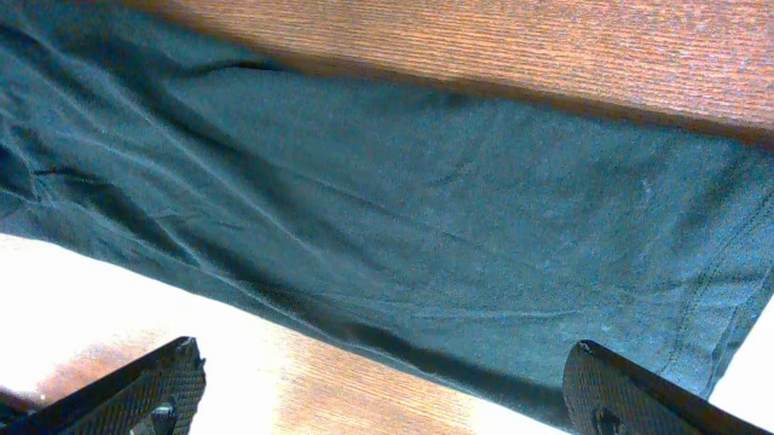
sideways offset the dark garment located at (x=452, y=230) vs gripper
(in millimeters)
right by 41 millimetres
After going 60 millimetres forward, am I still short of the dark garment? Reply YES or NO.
YES
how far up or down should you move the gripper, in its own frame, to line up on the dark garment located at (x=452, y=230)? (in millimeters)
down by 36 millimetres
